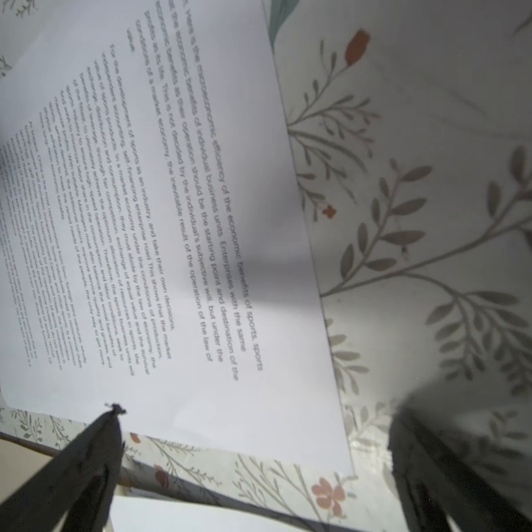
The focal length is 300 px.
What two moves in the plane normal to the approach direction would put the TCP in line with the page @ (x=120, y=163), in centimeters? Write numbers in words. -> left: six centimetres, then up: six centimetres
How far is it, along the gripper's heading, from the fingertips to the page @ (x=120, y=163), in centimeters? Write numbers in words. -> nine centimetres
